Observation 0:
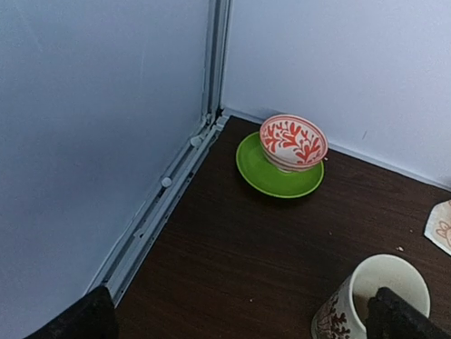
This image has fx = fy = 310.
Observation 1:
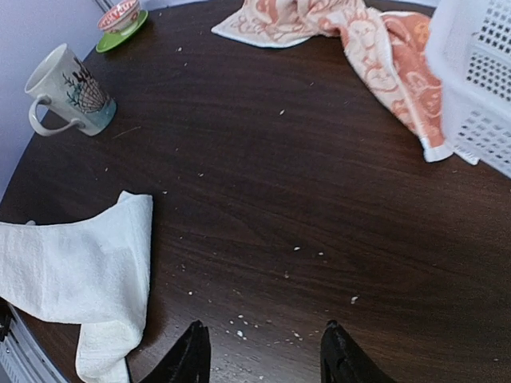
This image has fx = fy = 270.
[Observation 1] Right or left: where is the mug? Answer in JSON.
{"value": "left"}
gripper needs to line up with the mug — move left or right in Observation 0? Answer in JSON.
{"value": "right"}
